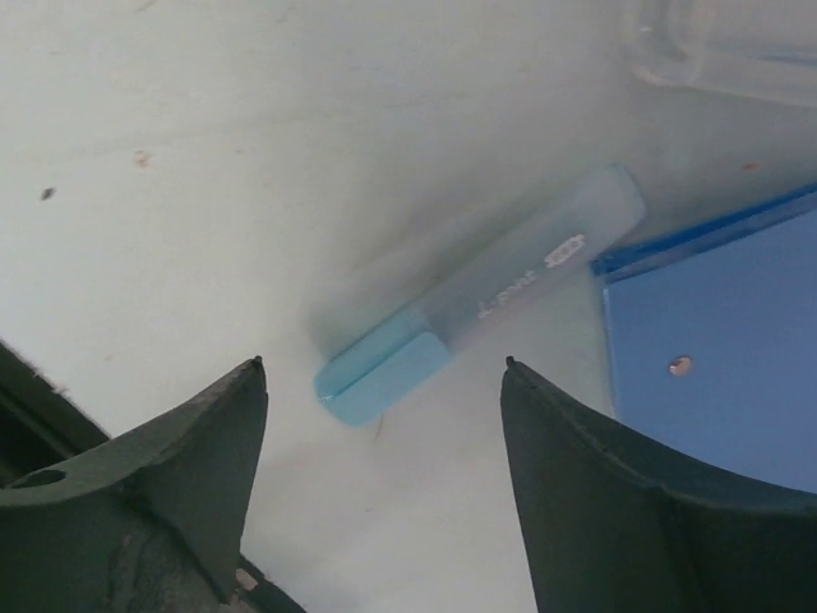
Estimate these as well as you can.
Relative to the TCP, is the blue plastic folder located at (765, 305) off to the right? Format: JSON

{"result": true}

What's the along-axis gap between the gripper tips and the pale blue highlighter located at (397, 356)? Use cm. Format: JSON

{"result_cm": 1.5}

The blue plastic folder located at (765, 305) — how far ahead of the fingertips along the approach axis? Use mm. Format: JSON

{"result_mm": 32}

